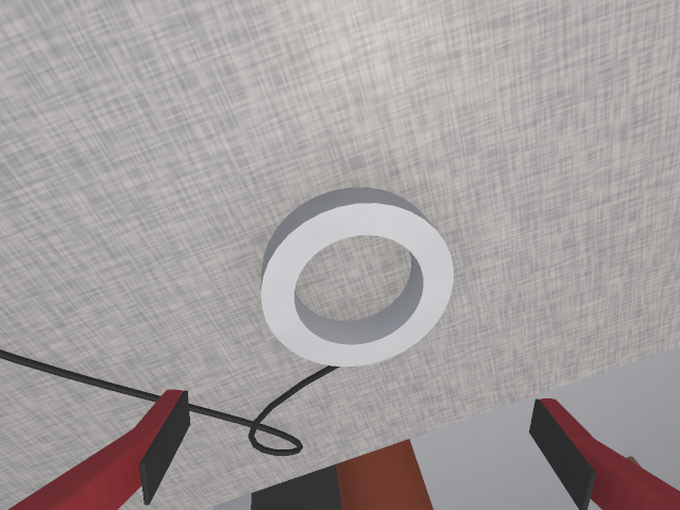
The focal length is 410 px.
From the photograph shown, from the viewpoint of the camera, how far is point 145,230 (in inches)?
8.80

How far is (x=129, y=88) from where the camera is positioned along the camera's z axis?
0.190 m

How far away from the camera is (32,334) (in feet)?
0.802

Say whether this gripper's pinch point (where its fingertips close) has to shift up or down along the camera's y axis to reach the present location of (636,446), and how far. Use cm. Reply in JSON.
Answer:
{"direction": "down", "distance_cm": 77.2}

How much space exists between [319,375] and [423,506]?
0.665 feet

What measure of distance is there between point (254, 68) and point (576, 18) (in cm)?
16.1

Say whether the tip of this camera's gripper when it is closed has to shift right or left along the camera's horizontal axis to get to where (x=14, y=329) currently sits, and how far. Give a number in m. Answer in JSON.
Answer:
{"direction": "left", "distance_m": 0.199}

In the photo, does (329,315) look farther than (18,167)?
Yes

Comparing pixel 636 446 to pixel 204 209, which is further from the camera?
pixel 636 446

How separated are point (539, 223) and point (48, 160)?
0.909 ft

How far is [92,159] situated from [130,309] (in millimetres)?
91

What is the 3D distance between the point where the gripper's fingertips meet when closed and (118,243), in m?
0.170

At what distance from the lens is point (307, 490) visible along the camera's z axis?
4.081 feet

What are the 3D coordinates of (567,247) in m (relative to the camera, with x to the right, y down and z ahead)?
(0.152, -0.005, 0.273)

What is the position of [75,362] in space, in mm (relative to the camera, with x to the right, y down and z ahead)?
(-167, 68, 259)

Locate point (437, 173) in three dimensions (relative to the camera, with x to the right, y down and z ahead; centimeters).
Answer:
(5.5, -4.6, 23.3)

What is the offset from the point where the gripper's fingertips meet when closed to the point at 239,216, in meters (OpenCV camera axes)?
(-0.063, -0.071, 0.099)

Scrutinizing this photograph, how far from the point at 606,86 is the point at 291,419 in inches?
11.74

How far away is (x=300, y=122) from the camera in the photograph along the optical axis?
8.20 inches

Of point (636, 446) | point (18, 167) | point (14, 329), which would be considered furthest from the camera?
point (636, 446)

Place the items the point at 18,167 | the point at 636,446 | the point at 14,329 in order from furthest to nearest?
the point at 636,446 > the point at 14,329 > the point at 18,167

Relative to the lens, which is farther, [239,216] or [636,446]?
[636,446]

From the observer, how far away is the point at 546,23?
20.3 cm

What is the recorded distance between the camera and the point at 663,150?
9.75 inches

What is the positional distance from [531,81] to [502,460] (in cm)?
179.1

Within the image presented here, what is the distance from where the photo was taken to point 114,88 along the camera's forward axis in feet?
0.619

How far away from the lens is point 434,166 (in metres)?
0.231
